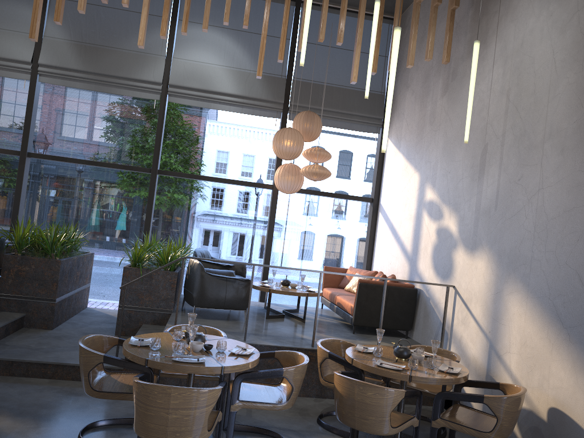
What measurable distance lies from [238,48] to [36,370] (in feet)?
19.6

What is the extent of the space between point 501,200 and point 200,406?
3637 mm

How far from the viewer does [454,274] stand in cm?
595

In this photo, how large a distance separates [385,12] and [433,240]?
15.3ft

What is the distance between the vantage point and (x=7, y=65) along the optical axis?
8122 mm

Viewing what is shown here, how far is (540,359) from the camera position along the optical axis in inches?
168

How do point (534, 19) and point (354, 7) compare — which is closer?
point (534, 19)

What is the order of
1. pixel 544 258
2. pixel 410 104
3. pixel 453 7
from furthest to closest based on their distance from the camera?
1. pixel 410 104
2. pixel 453 7
3. pixel 544 258

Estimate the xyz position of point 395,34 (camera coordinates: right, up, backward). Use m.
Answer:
(0.83, 1.48, -4.06)

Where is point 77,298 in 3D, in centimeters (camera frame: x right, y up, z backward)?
(-321, -119, -758)

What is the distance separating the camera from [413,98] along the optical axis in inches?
315

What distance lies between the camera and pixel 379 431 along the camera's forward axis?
3.70 meters

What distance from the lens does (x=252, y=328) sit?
628cm

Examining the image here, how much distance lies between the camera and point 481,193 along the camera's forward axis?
5570 mm

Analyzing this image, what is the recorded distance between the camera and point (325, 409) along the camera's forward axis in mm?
5245

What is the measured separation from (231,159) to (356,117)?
1730 centimetres

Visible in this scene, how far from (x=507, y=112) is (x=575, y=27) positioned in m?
1.06

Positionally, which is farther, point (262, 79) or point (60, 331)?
point (262, 79)

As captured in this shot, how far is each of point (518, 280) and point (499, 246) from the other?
480 mm

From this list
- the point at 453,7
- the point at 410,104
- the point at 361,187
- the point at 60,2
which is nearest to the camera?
the point at 60,2

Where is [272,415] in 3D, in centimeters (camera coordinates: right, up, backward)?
(-19, -190, -490)

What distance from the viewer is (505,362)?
4758mm

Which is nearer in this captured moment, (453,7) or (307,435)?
(307,435)
